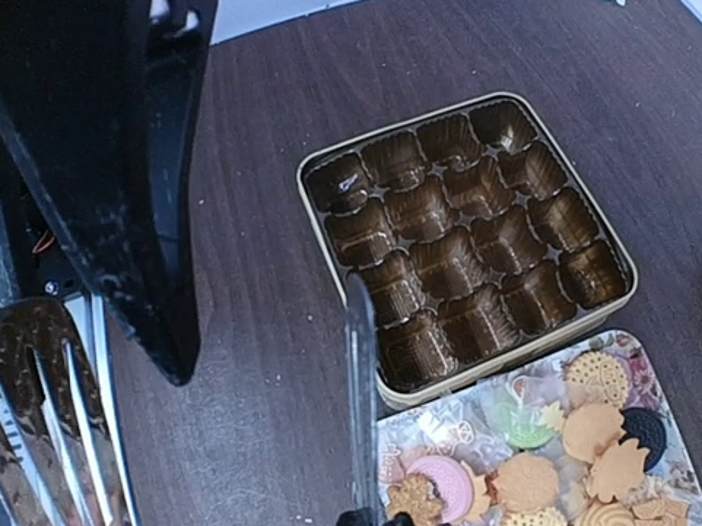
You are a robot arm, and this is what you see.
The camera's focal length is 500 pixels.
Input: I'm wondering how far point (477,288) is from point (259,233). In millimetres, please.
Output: Approximately 174 mm
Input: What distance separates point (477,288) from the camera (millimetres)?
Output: Approximately 331 mm
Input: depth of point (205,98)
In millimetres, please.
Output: Approximately 458 mm
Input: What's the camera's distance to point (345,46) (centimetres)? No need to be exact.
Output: Approximately 47 cm
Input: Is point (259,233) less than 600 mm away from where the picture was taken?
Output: Yes
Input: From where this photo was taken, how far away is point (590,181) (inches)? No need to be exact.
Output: Approximately 15 in
